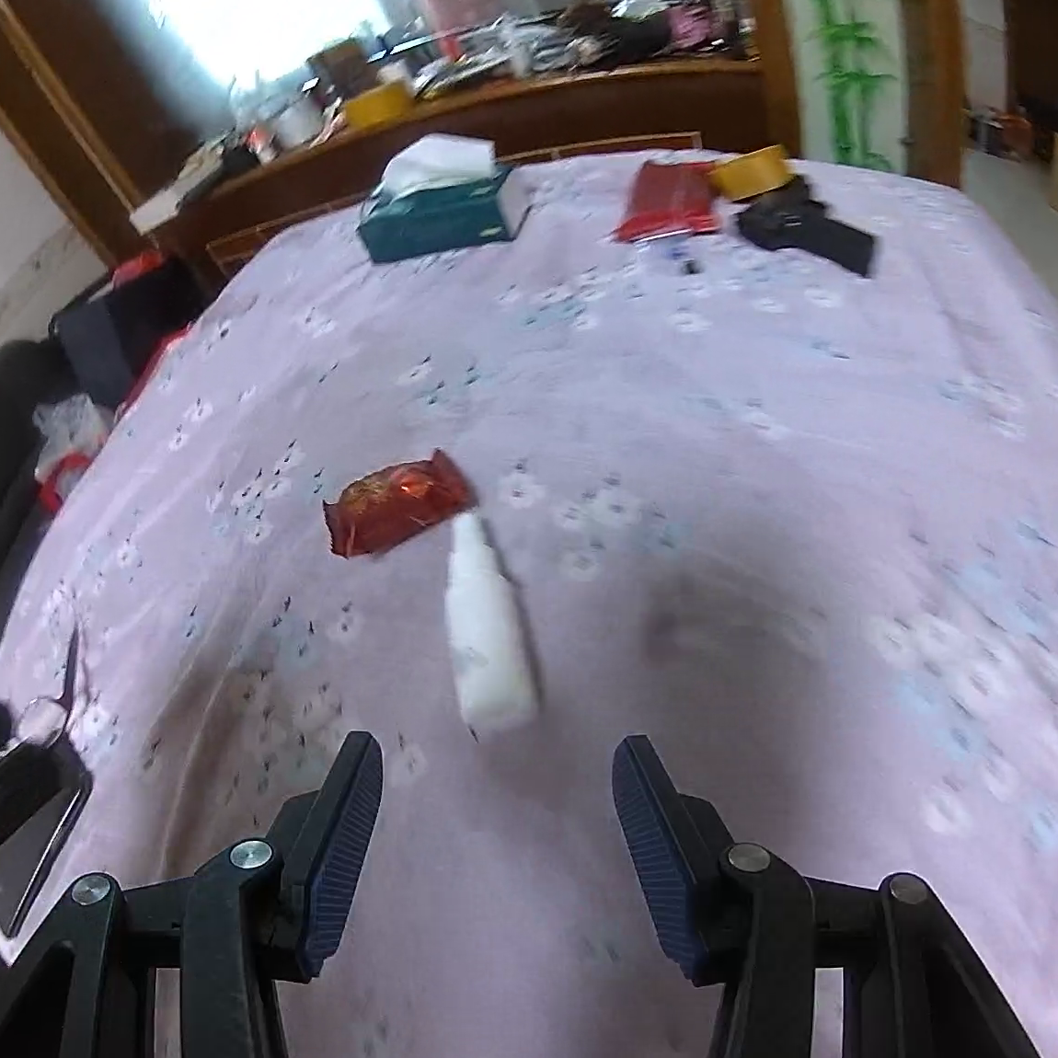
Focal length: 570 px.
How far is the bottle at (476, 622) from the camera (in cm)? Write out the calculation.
Actual size ≈ 3.0 cm
Edge pixels: (447, 629), (519, 614)
Apparent size = √((519 - 447)² + (629 - 614)²) = 74 px
Depth = focal length · actual size / apparent size = 570 · 3.0 / 74 = 23.1 cm
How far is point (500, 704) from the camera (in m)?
0.211
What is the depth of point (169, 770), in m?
0.274
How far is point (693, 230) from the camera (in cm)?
35.3
